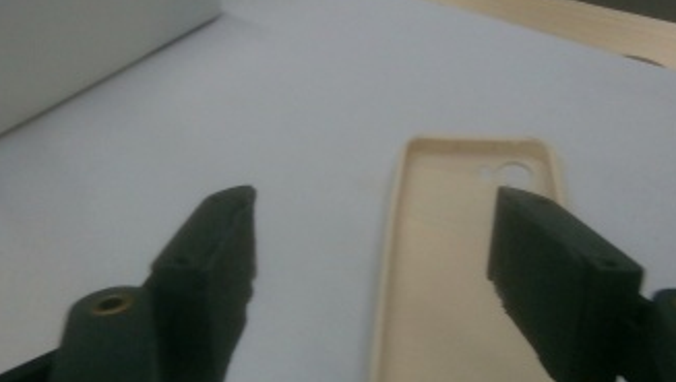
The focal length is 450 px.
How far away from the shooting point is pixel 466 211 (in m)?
0.22

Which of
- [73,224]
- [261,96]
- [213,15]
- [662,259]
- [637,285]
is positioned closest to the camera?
[637,285]

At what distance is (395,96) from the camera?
0.969 ft

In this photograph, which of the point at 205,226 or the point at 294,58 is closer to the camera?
the point at 205,226

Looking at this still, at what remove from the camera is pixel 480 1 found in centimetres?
40.2

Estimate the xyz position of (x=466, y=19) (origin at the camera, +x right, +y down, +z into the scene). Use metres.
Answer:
(0.099, -0.133, 0.347)

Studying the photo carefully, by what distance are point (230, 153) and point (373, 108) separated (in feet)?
0.31

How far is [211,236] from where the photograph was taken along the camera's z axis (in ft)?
0.25

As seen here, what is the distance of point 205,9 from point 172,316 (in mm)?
369

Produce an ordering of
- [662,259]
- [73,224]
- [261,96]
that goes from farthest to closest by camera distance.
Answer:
[261,96] → [73,224] → [662,259]

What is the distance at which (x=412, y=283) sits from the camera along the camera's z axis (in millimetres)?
201

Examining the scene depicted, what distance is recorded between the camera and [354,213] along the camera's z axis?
234 millimetres

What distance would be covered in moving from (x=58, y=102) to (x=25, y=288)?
16.6 cm

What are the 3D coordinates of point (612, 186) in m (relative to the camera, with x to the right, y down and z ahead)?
(0.135, -0.002, 0.221)

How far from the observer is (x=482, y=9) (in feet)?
1.28

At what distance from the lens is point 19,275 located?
9.27 inches

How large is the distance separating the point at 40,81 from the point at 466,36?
0.31m

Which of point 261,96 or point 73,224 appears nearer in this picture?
point 73,224

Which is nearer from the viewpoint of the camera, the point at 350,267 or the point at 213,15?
the point at 350,267

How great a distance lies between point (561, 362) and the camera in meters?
0.07

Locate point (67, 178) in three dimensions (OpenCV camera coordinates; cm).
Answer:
(-17.2, -0.8, 28.2)

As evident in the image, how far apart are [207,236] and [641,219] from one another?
207 millimetres

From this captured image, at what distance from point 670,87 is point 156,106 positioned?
1.087 feet
